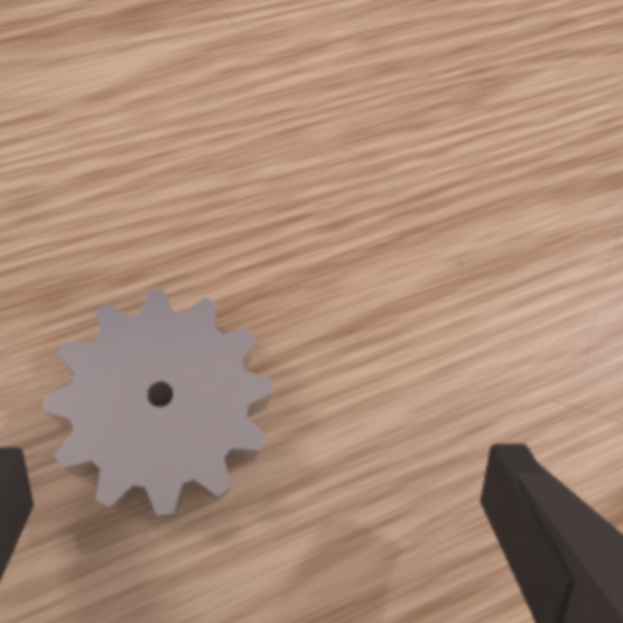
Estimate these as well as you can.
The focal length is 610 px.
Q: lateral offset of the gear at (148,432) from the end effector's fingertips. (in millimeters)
Probably 25mm to the left.

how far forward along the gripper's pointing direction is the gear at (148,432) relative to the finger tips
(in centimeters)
About 0.9cm, forward only.

